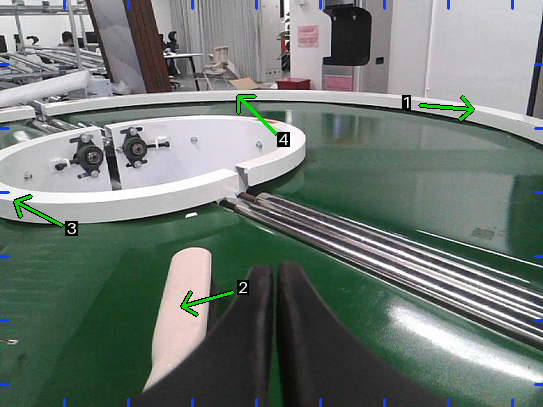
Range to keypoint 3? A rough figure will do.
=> approx. 23 inches
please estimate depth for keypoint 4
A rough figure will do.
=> approx. 66 inches
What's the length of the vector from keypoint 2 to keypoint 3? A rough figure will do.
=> approx. 16 inches
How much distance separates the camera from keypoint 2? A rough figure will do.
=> approx. 12 inches
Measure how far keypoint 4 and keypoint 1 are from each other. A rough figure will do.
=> approx. 35 inches
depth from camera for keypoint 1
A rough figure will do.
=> approx. 44 inches
